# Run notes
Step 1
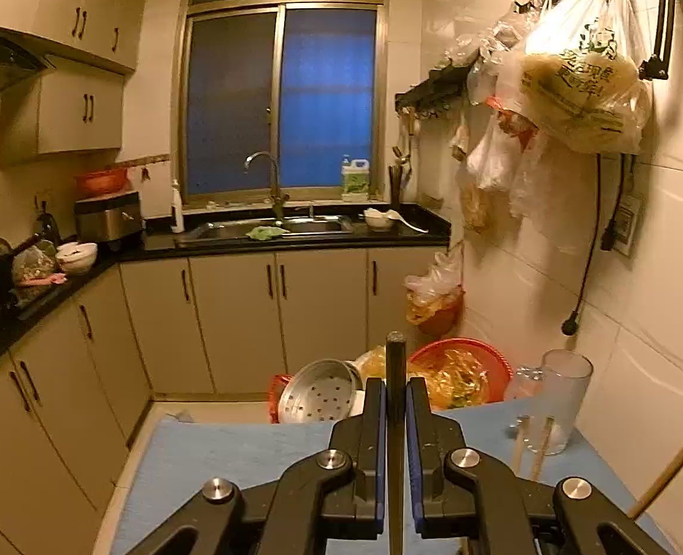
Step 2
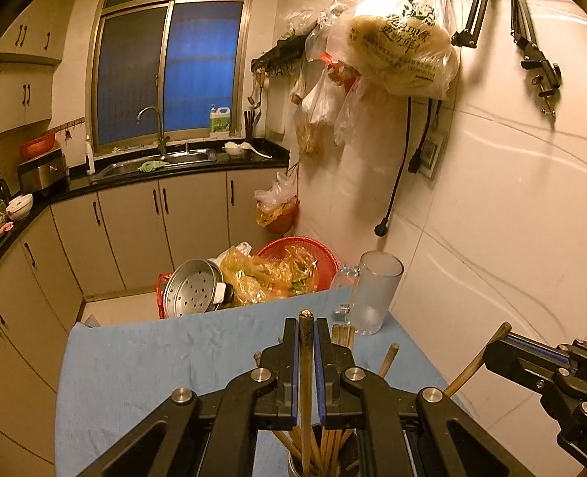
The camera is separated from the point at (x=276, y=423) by 6.2 centimetres.
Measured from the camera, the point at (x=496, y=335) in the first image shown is 103.5 centimetres away.
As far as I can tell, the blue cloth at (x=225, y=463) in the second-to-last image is 45.5 centimetres from the camera.
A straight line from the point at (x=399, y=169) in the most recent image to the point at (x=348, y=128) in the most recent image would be 15.8 centimetres long.
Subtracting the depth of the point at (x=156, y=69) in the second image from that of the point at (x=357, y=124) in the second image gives -74.9 centimetres.
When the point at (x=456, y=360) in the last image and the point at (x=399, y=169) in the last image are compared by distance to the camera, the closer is the point at (x=456, y=360) in the last image.
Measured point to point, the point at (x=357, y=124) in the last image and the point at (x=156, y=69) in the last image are 164.0 centimetres apart.
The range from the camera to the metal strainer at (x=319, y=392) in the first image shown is 91.8 centimetres.
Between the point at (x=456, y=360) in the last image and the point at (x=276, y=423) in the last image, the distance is 57.7 centimetres.
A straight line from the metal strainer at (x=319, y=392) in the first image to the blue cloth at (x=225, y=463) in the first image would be 47.8 centimetres long.
